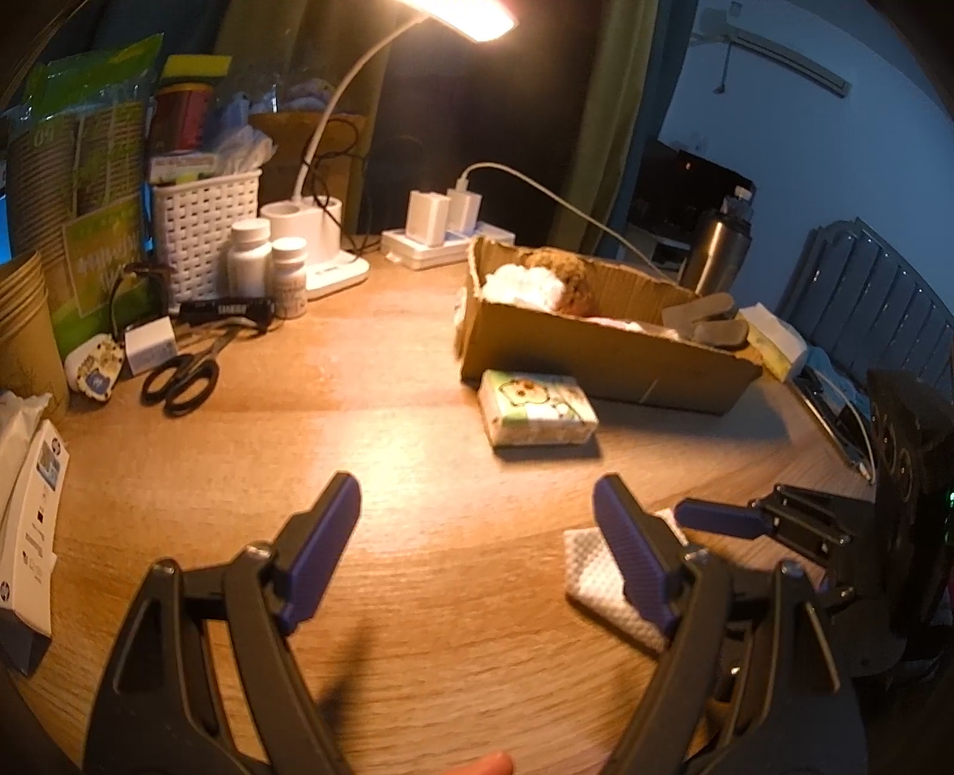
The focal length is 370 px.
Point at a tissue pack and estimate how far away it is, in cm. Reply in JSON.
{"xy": [537, 409], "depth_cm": 20.8}
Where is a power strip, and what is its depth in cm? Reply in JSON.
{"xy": [429, 253], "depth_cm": 39.0}
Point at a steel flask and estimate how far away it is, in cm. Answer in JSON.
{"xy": [719, 251], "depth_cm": 40.4}
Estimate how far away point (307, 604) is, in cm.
6.9
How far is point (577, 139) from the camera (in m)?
0.809
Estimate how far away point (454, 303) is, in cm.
34.7
